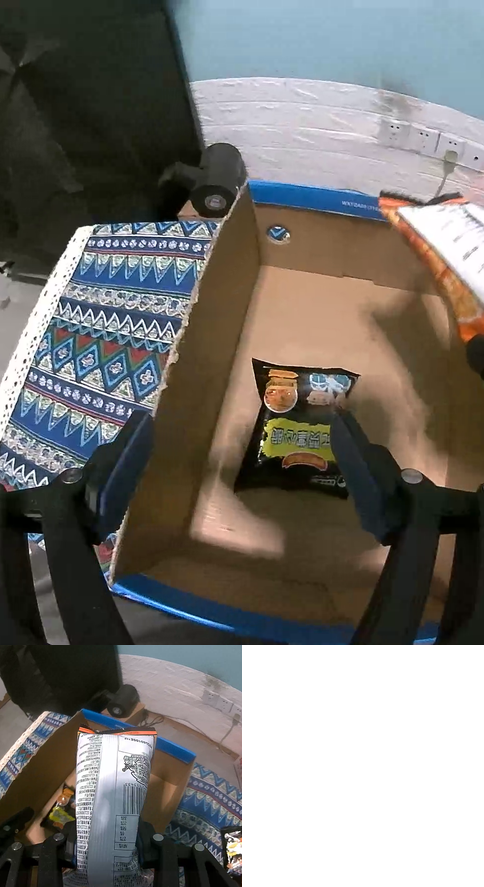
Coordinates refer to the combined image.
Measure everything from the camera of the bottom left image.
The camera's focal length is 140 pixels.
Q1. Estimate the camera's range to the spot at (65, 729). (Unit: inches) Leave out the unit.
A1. 9.6

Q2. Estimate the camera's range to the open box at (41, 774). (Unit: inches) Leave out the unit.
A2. 9.2

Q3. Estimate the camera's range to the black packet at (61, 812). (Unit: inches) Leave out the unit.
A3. 9.0

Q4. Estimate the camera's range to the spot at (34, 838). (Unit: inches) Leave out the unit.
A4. 9.1

